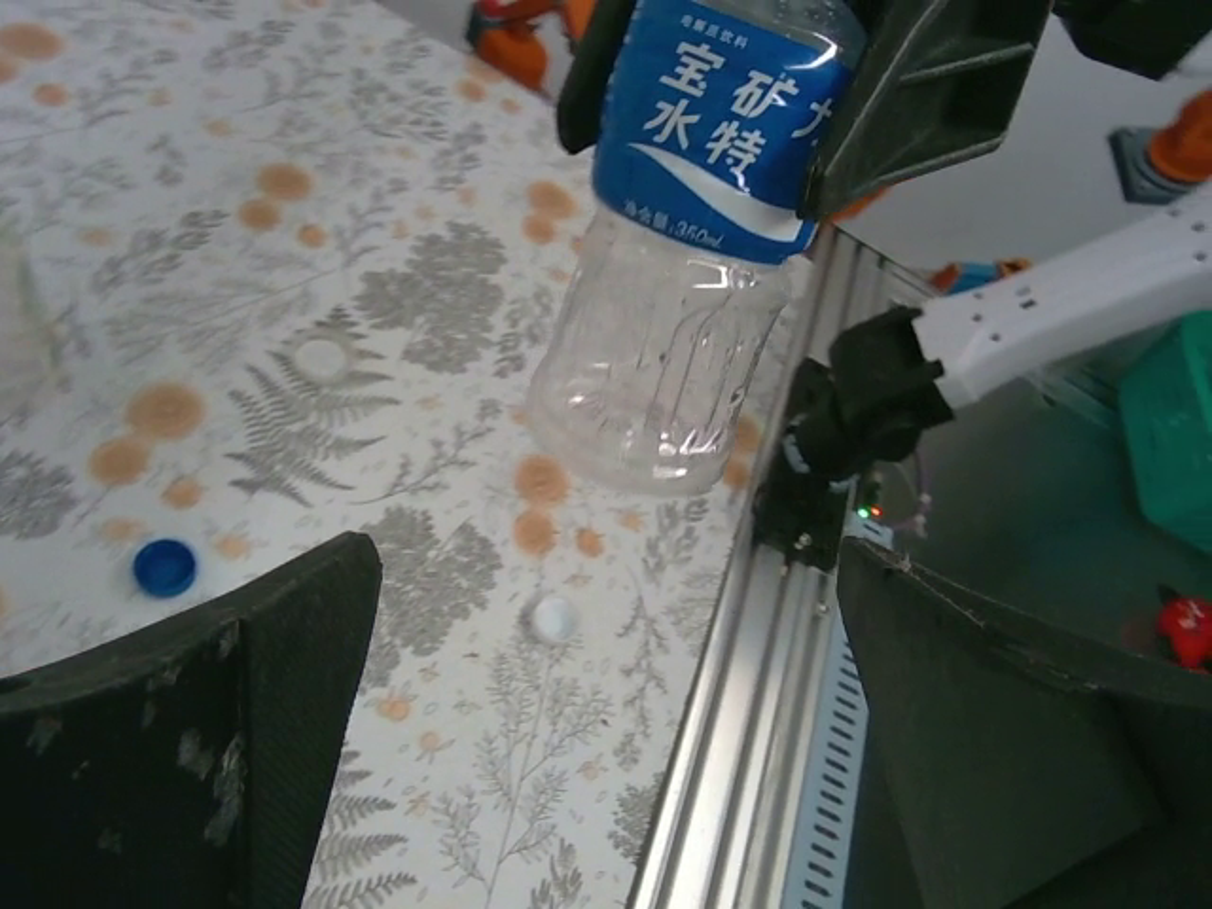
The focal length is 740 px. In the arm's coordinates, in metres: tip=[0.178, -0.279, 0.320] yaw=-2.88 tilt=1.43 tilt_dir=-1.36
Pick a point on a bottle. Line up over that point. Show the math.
Bottle: at (726, 89)
Where the gripper would land: (418, 773)
Error right in the image ≈ 0.009 m
Error up in the image ≈ 0.085 m
Image right, in the arm's axes = (cos(yaw), sin(yaw)) = (cos(-2.88), sin(-2.88)) = (-0.966, -0.259)
Image up, in the arm's axes = (-sin(yaw), cos(yaw)) = (0.259, -0.966)
Move = error right · image right + error up · image up = 0.009 · (-0.966, -0.259) + 0.085 · (0.259, -0.966) = (0.013, -0.084) m
Goal = tip + move = (0.178, -0.279) + (0.013, -0.084) = (0.191, -0.363) m
Distance to move = √(0.013² + (-0.084)²) = 0.085 m
Lined up before moving (within 0.02 m)? 0.085 ≥ 0.02, so no
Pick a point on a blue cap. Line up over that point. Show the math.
Blue cap: at (165, 567)
Where the gripper would land: (418, 773)
Error right in the image ≈ -0.150 m
Error up in the image ≈ 0.093 m
Image right, in the arm's axes = (cos(yaw), sin(yaw)) = (cos(-2.88), sin(-2.88)) = (-0.966, -0.259)
Image up, in the arm's axes = (-sin(yaw), cos(yaw)) = (0.259, -0.966)
Move = error right · image right + error up · image up = -0.150 · (-0.966, -0.259) + 0.093 · (0.259, -0.966) = (0.169, -0.051) m
Goal = tip + move = (0.178, -0.279) + (0.169, -0.051) = (0.347, -0.330) m
Distance to move = √(0.169² + (-0.051)²) = 0.177 m
Lined up before moving (within 0.02 m)? 0.177 ≥ 0.02, so no
